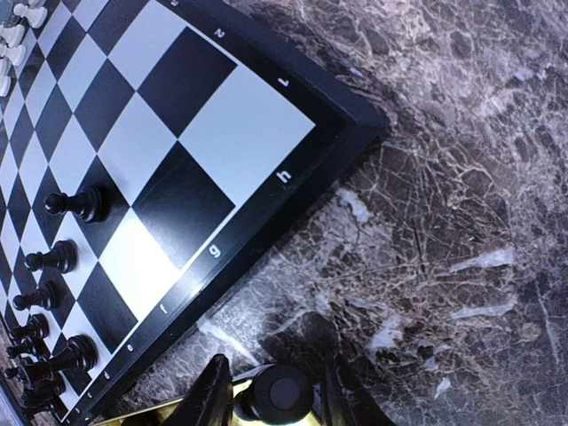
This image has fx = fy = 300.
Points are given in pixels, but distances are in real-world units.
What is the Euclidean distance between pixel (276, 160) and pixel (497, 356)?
About 0.100 meters
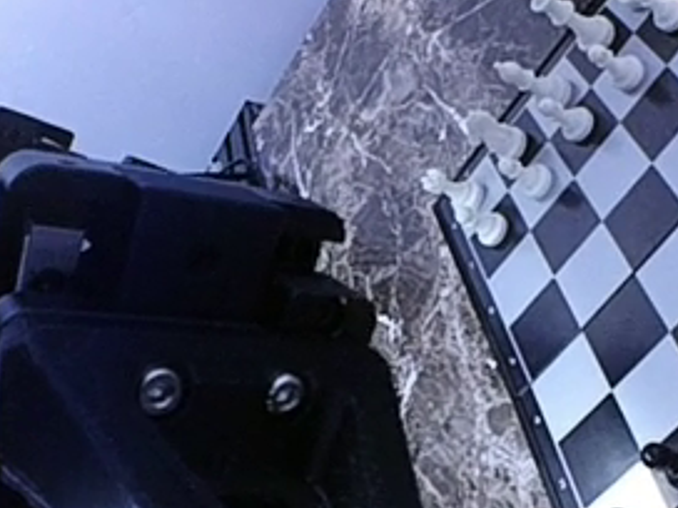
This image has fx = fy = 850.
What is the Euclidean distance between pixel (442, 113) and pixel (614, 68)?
About 0.176 meters
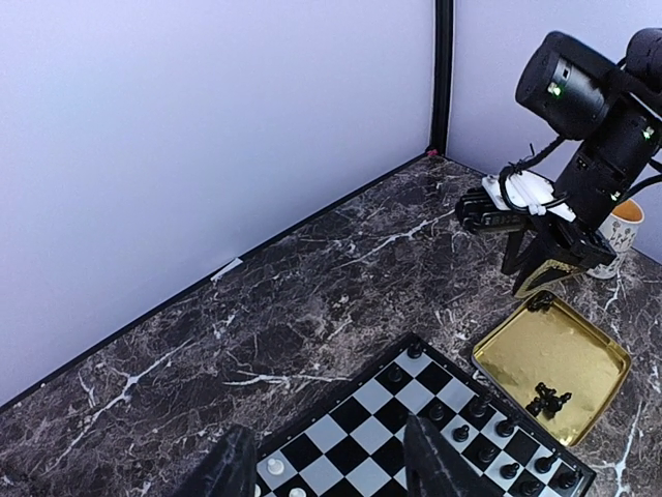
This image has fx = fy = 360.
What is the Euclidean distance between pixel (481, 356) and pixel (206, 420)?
About 0.331 meters
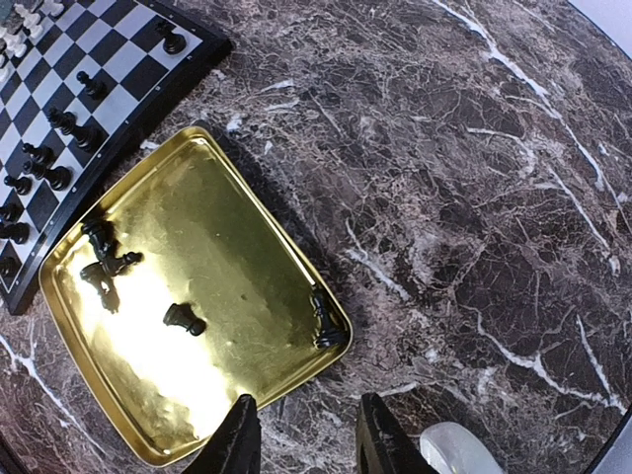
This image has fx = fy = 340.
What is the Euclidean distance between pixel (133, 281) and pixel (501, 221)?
About 0.248 meters
